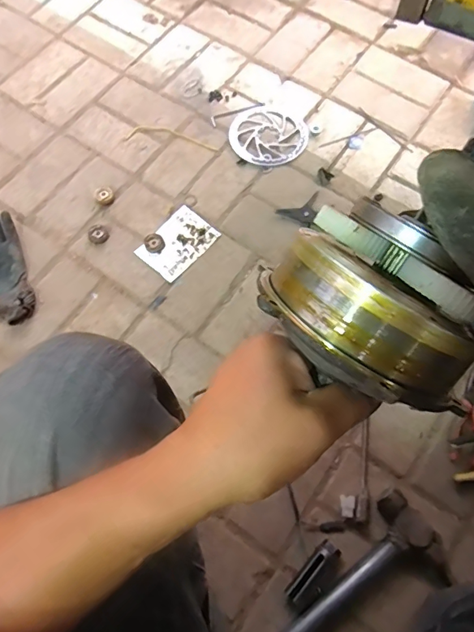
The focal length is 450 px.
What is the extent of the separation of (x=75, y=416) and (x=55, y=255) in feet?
2.022

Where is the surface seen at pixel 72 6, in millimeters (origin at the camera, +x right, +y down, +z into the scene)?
(-376, -706, 1018)

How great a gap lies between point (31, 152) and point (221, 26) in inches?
20.10

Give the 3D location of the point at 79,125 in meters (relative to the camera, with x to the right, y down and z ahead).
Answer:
(-0.319, -0.386, 0.905)

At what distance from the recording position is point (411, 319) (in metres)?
0.173

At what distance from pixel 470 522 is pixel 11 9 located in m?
1.359

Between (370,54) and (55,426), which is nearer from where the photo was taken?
(55,426)

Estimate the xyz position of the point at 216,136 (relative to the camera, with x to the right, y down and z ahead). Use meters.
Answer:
(-0.040, -0.360, 0.896)

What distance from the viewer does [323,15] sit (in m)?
1.009

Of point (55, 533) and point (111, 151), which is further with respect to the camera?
point (111, 151)

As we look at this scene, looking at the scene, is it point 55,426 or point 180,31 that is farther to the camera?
point 180,31

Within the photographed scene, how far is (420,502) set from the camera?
0.643 metres

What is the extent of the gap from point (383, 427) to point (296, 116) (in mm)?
628

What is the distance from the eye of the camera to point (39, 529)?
0.213 m

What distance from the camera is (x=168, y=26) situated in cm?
99.3

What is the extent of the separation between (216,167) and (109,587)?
0.781 meters

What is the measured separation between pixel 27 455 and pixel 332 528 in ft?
1.660

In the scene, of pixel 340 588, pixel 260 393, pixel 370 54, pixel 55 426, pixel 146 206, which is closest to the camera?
pixel 260 393

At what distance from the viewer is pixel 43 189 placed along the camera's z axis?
84.6 centimetres

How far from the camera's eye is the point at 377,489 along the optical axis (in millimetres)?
655

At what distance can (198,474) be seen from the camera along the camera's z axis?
20.5cm

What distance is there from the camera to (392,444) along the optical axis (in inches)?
26.57

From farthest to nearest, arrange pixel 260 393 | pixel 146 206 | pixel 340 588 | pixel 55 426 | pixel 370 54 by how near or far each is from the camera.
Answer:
pixel 370 54 > pixel 146 206 > pixel 340 588 > pixel 55 426 > pixel 260 393
